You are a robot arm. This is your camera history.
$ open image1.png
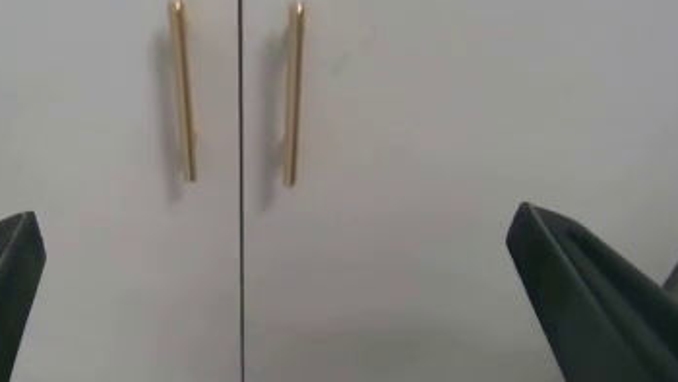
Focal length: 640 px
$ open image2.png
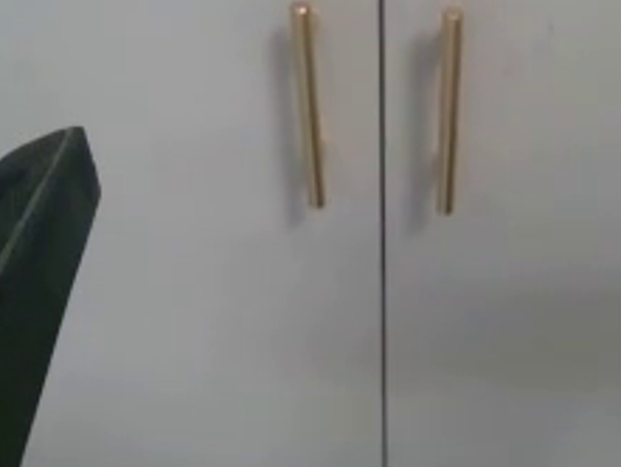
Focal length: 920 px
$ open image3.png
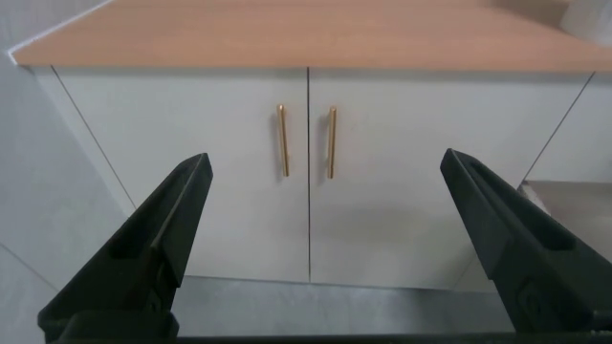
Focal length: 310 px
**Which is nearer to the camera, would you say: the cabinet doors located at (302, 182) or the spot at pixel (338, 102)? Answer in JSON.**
{"answer": "spot at pixel (338, 102)"}

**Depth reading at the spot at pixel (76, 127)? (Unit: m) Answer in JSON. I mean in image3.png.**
{"answer_m": 0.495}

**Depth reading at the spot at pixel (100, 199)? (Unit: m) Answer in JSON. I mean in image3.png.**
{"answer_m": 0.572}

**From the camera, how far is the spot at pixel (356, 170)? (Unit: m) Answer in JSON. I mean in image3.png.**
{"answer_m": 0.546}

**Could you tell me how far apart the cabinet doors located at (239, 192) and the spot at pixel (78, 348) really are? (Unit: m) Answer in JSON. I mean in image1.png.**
{"answer_m": 0.258}

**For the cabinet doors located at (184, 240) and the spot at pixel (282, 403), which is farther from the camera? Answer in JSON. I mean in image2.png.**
{"answer": "spot at pixel (282, 403)"}

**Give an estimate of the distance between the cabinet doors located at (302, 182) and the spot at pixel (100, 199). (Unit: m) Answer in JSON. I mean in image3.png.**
{"answer_m": 0.369}

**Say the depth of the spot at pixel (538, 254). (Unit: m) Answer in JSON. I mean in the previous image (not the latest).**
{"answer_m": 0.586}

